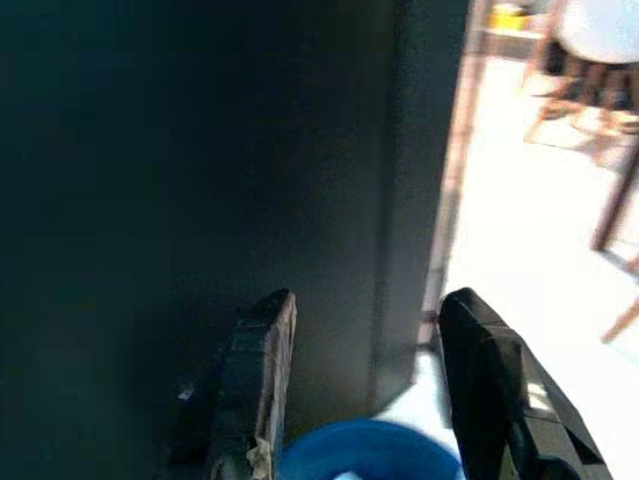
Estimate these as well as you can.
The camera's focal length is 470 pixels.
Q1. How much deeper does the point at <362, 397> sit in the image than the point at <238, 450>?
A1. around 761 millimeters

Q2. How much deeper does the point at <610, 369> sit in the image than the point at <425, 85>?
A2. around 421 millimeters

Q3. How much deeper does the point at <448, 111> sit in the image than the point at <520, 348>?
A3. around 567 millimeters

